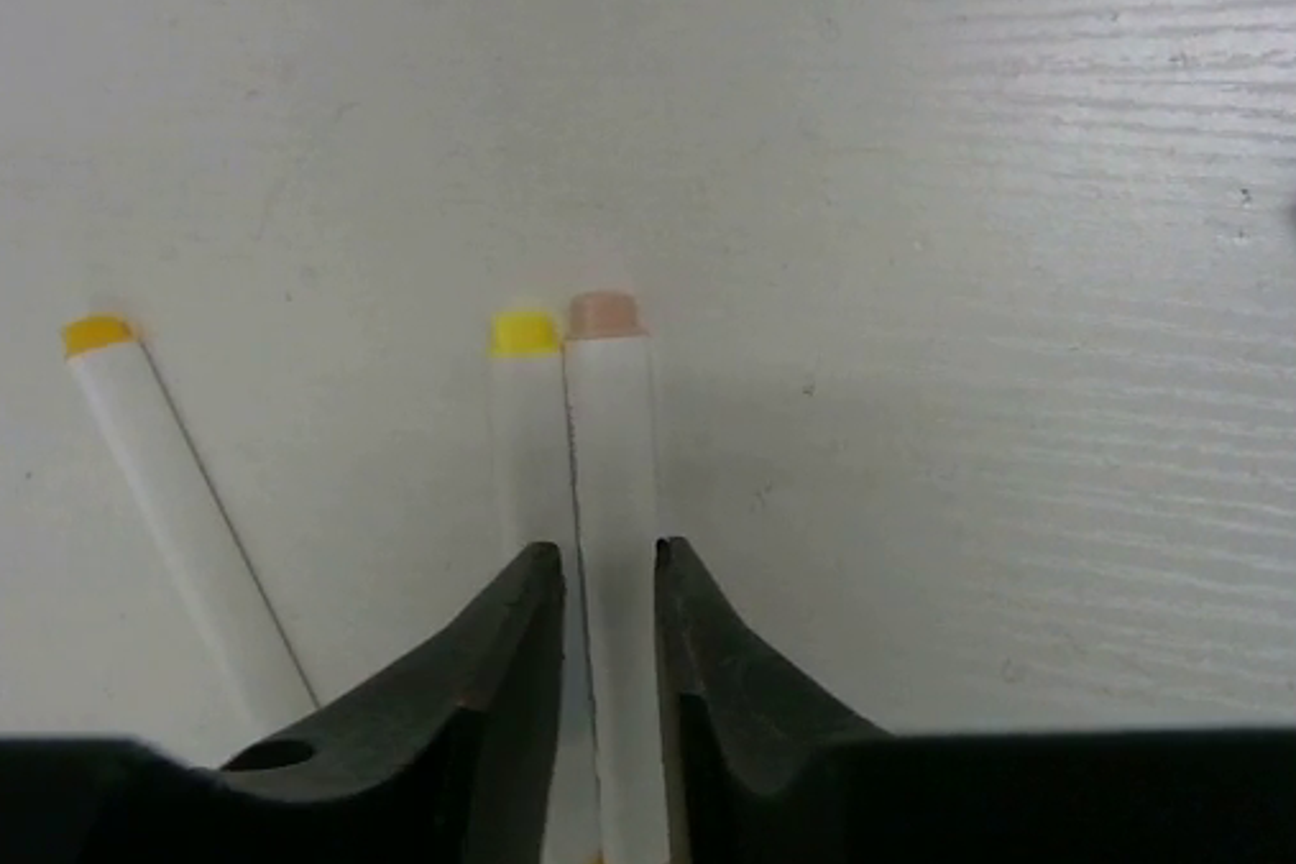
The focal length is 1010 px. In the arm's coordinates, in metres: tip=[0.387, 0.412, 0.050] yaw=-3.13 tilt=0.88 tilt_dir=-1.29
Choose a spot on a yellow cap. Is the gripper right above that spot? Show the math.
Yellow cap: pixel (522, 333)
Spot straight below the gripper: (634, 550)
Gap right in the picture ≈ -0.017 m
Gap up in the picture ≈ 0.034 m
Picture right, in the arm's axes = (cos(yaw), sin(yaw)) = (cos(-3.13), sin(-3.13)) = (-1.000, -0.012)
Picture up, in the arm's axes = (-sin(yaw), cos(yaw)) = (0.012, -1.000)
Move = gap right × picture right + gap up × picture up = -0.017 × (-1.000, -0.012) + 0.034 × (0.012, -1.000) = (0.017, -0.034) m
Target = tip + move = (0.387, 0.412) + (0.017, -0.034) = (0.404, 0.378) m
Distance to move = √(0.017² + (-0.034)²) = 0.038 m
Lined up (within 0.02 m)? 0.038 ≥ 0.02, so no
